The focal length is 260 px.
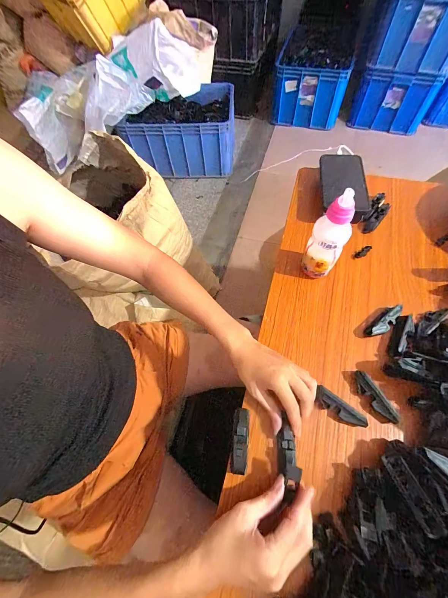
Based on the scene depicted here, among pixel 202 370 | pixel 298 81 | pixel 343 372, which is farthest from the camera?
pixel 298 81

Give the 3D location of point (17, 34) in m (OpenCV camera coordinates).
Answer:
(-1.417, -1.816, 1.791)

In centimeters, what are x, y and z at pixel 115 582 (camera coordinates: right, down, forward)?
(-10.4, 27.1, 25.0)

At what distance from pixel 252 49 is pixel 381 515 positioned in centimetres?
252.9

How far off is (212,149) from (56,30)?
1.368 meters

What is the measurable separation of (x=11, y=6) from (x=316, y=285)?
2.761m

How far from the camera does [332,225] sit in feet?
1.174

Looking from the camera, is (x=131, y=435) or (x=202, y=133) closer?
(x=131, y=435)

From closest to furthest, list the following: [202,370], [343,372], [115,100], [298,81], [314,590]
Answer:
[314,590]
[343,372]
[202,370]
[115,100]
[298,81]

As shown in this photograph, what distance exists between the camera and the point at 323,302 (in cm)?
42.9

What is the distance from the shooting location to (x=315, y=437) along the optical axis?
0.336 metres

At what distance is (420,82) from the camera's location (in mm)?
1467

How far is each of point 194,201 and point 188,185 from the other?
189 mm

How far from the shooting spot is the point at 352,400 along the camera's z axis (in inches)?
14.14

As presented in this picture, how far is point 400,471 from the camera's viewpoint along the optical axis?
0.959 ft

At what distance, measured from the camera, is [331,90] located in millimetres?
1594

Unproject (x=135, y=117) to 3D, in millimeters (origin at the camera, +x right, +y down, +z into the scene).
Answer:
(-499, -1023, 1468)

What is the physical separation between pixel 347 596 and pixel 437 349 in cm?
29.4

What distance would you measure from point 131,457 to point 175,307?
0.283 meters

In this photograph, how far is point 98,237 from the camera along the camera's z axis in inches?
12.43

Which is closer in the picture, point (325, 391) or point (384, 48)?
point (325, 391)

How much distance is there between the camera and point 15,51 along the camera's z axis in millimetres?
1809

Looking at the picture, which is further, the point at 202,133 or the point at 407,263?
the point at 202,133
